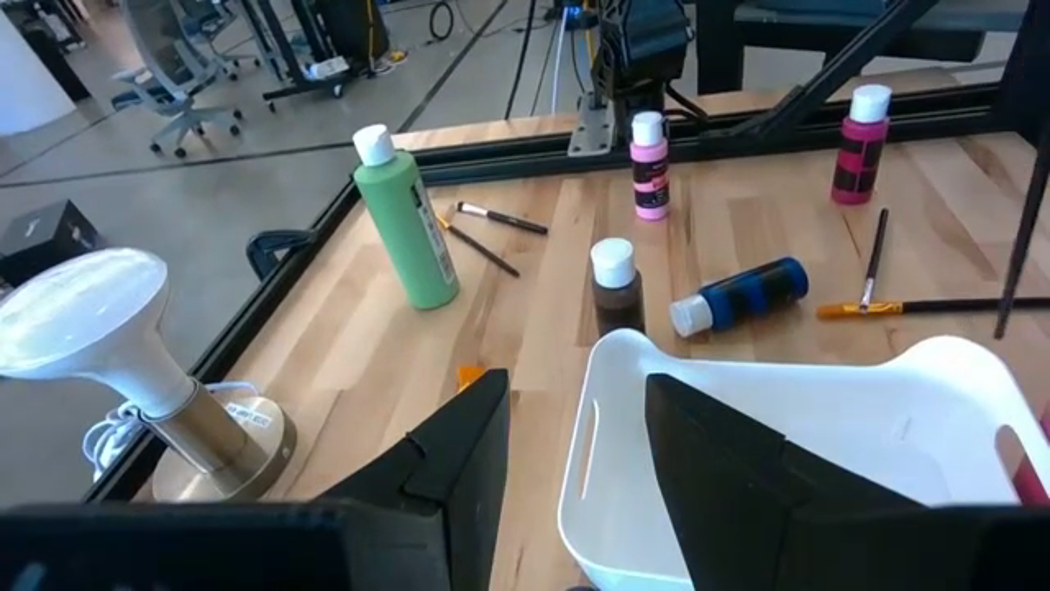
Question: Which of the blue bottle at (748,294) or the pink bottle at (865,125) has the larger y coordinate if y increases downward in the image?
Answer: the blue bottle

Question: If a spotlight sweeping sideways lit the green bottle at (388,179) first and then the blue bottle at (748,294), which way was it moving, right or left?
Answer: right

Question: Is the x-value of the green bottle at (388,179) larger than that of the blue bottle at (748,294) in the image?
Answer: no

